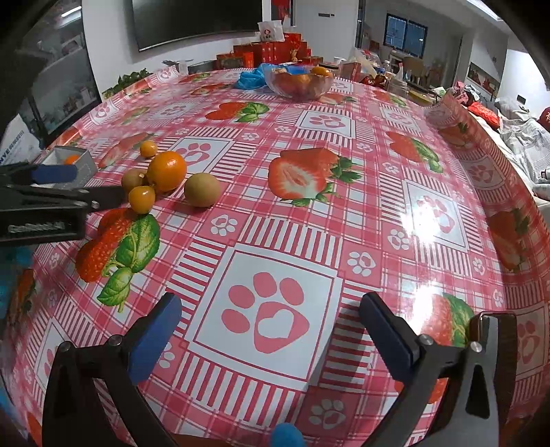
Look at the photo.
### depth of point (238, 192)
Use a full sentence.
From the viewpoint of this photo, point (238, 192) is 0.164m away.

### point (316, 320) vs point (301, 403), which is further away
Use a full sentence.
Measured from the camera, the farther of point (316, 320) and point (301, 403) is point (316, 320).

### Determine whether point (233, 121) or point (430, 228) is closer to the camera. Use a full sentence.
Comparing how far point (233, 121) and point (430, 228) are from the camera, the nearer is point (430, 228).

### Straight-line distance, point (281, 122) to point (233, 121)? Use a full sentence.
Between point (281, 122) and point (233, 121), the distance is 0.061m.

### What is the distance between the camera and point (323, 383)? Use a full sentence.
Point (323, 383) has a depth from the camera of 0.086m.

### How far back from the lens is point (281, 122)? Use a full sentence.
Measured from the camera, point (281, 122) is 0.239m away.

